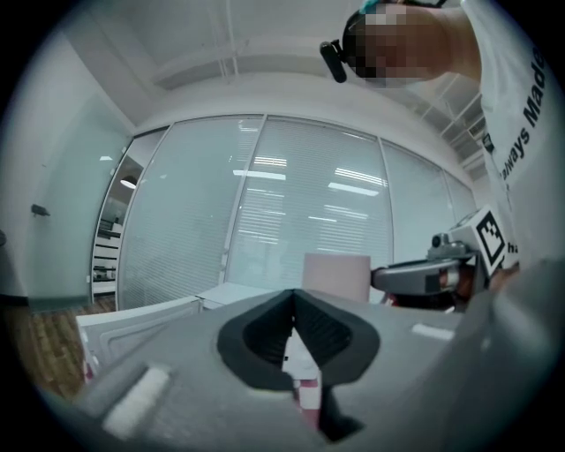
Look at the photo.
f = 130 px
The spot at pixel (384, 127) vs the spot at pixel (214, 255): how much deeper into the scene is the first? by 299 mm
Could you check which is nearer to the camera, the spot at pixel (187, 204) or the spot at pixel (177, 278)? The spot at pixel (177, 278).
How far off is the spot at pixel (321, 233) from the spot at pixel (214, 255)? 691 mm or so.
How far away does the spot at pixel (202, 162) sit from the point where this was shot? Around 946 mm.
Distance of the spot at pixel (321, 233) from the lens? I'd say 824 mm.
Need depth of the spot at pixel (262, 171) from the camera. I'd say 928 mm.
